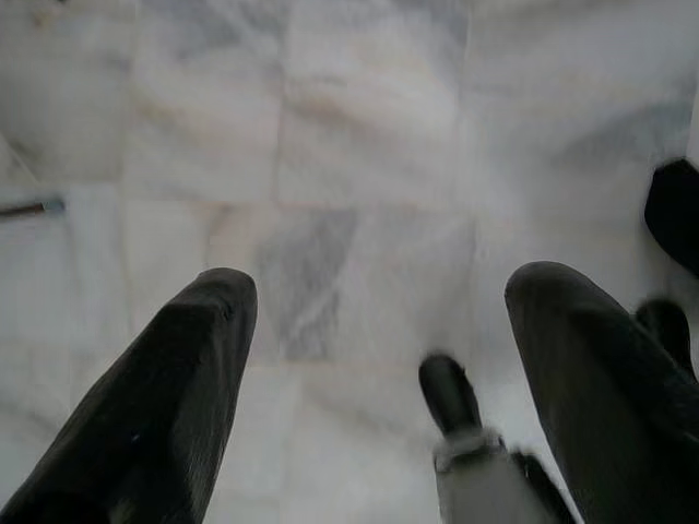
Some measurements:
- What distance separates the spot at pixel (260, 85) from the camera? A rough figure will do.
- The spot at pixel (260, 85) sits about 71 cm away.
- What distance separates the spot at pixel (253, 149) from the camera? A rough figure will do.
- The spot at pixel (253, 149) sits about 71 cm away.
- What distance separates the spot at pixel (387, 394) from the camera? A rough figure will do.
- The spot at pixel (387, 394) sits about 66 cm away.
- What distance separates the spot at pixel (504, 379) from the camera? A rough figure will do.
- The spot at pixel (504, 379) sits about 63 cm away.
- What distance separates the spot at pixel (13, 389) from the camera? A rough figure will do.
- The spot at pixel (13, 389) sits about 82 cm away.
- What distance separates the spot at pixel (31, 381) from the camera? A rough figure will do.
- The spot at pixel (31, 381) sits about 82 cm away.
